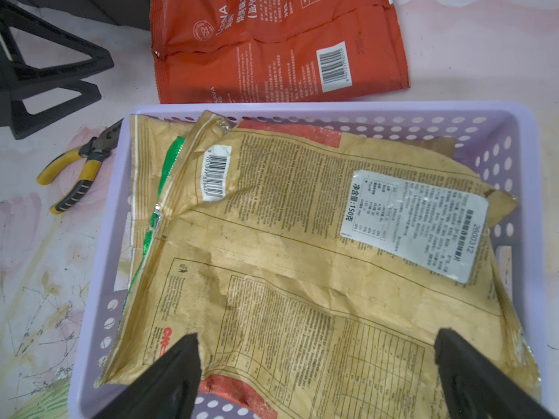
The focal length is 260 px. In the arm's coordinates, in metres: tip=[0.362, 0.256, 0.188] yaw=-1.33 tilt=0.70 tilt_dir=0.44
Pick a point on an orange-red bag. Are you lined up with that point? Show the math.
Orange-red bag: at (252, 40)
Going straight down, the gripper lands at: (339, 303)
Gap right in the image: about -0.100 m
Gap up in the image: about 0.260 m
Image right, in the arm's axes = (cos(yaw), sin(yaw)) = (cos(-1.33), sin(-1.33)) = (0.238, -0.971)
Image up, in the arm's axes = (-sin(yaw), cos(yaw)) = (0.971, 0.238)
Move = gap right * image right + gap up * image up = -0.100 * (0.238, -0.971) + 0.260 * (0.971, 0.238) = (0.229, 0.159) m
New position = tip + move = (0.362, 0.256) + (0.229, 0.159) = (0.591, 0.415) m
Length of the move = sqrt(0.229^2 + 0.159^2) = 0.279 m
Lined up (within 0.02 m)? 0.279 >= 0.02, so no
